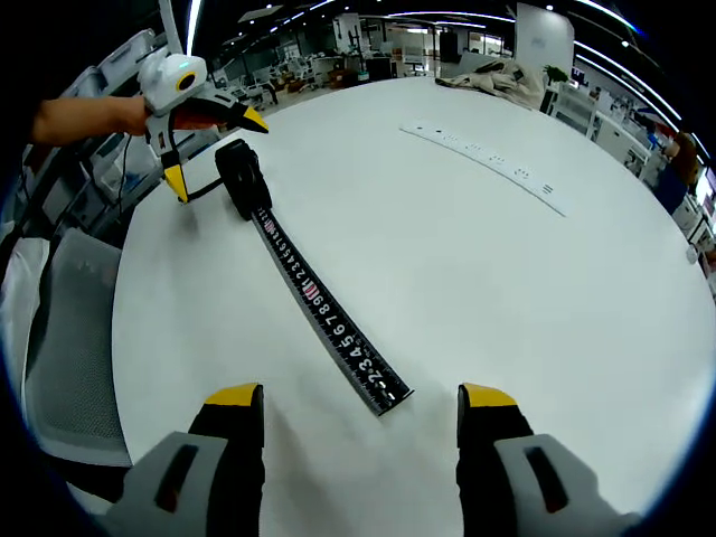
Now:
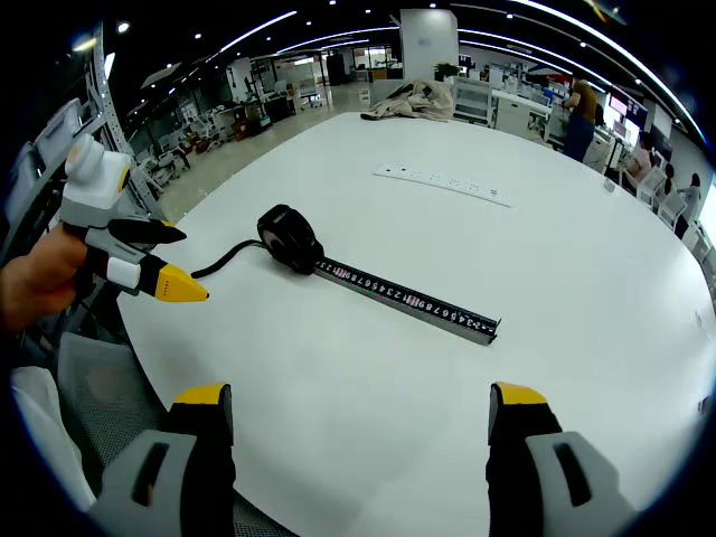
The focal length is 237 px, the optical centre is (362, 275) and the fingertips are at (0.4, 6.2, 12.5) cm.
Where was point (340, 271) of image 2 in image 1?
[270, 224]
